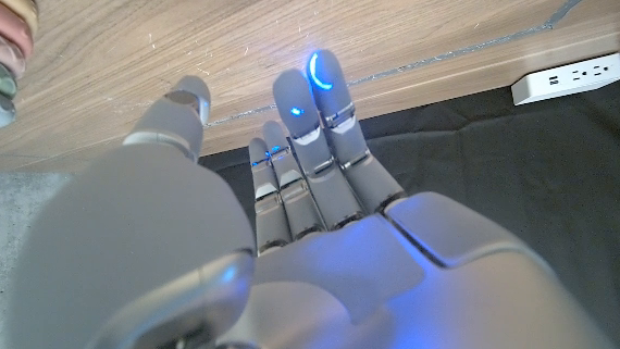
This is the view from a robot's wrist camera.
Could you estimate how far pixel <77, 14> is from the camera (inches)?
7.8 inches

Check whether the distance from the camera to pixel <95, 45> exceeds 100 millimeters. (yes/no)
yes

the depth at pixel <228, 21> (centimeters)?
23.4 centimeters

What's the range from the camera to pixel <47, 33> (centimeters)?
21.2 centimeters

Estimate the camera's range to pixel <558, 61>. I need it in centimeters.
46.2 centimeters

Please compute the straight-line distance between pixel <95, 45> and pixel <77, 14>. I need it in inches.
1.7 inches

